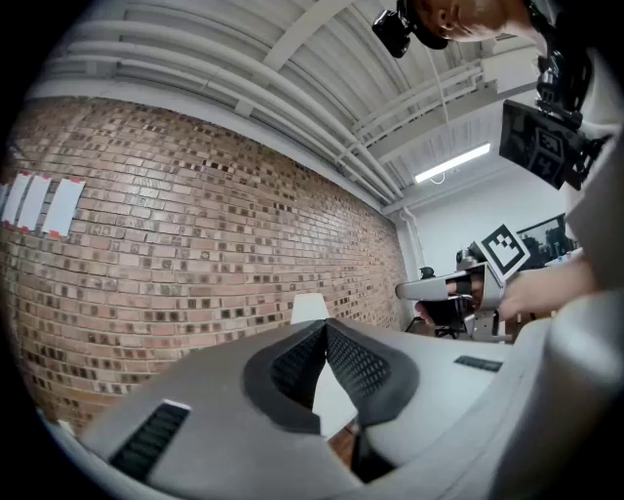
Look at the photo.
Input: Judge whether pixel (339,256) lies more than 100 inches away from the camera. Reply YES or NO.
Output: NO.
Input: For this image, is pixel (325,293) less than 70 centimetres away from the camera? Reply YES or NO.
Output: NO.
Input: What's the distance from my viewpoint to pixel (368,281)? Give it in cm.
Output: 163.7
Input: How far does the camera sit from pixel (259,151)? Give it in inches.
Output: 40.8
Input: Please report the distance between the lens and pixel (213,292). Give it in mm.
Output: 626
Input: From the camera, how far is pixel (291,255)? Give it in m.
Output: 1.019
